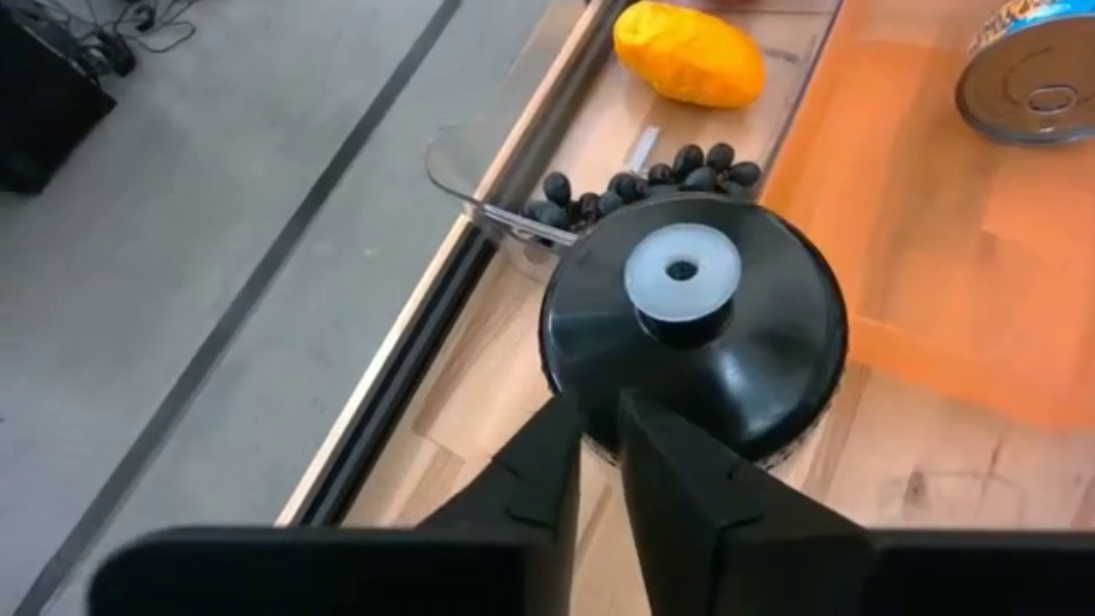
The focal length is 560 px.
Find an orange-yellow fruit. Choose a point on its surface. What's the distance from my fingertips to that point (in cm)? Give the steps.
Where the fingertips would meet: at (604, 410), depth ≈ 11.0 cm
Orange-yellow fruit: at (688, 50), depth ≈ 35.7 cm
Ahead = object depth − fingertip depth = 35.7 − 11.0 = 24.7 cm
Right of the fingertips ≈ 7.8 cm
Down from the fingertips ≈ -18.9 cm
Straight-line distance = √(ahead² + right² + down²) = √(24.7² + 7.8² + (-18.9)²) = 32.1 cm
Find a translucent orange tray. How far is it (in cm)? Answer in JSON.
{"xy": [958, 293], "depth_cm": 30.4}
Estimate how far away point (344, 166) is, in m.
1.699
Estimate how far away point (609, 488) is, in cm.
30.7
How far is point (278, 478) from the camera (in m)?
1.318
